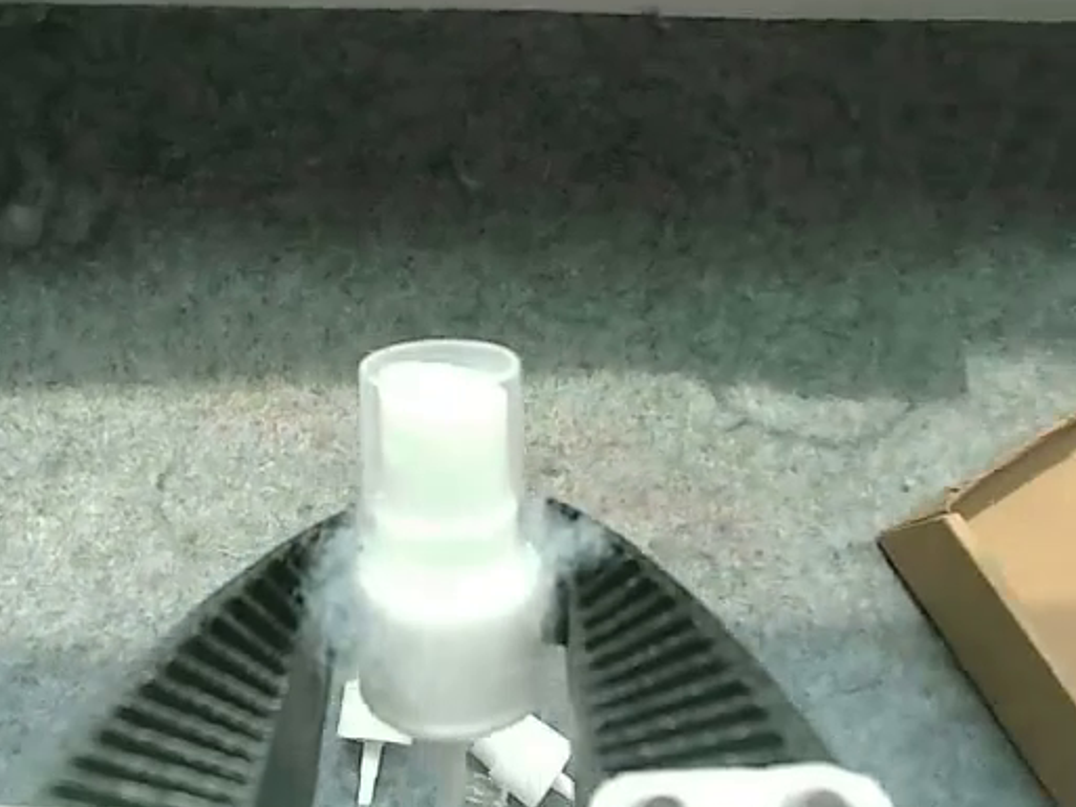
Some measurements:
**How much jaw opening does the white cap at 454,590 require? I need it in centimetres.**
1.9

